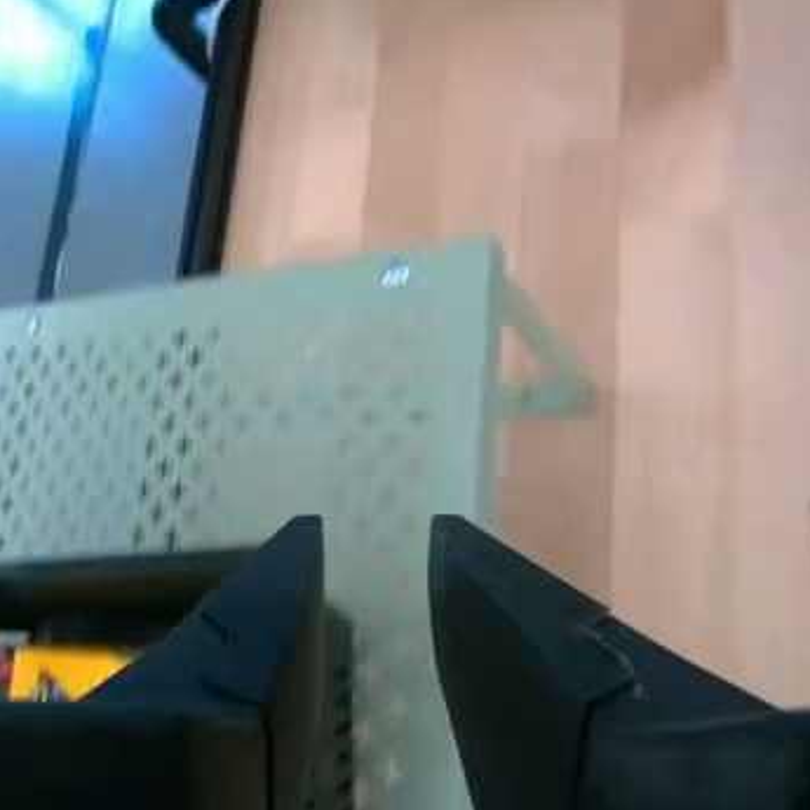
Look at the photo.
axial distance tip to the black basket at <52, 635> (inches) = 4
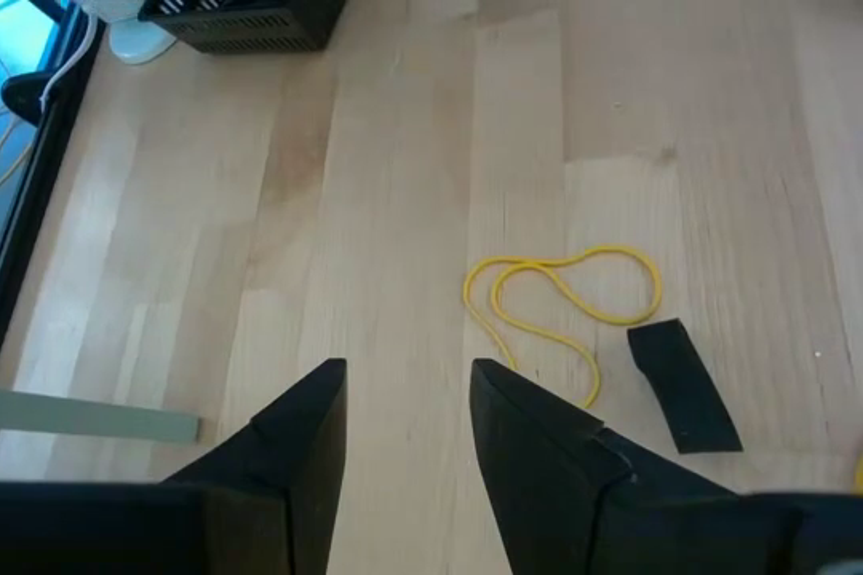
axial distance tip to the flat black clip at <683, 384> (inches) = 3
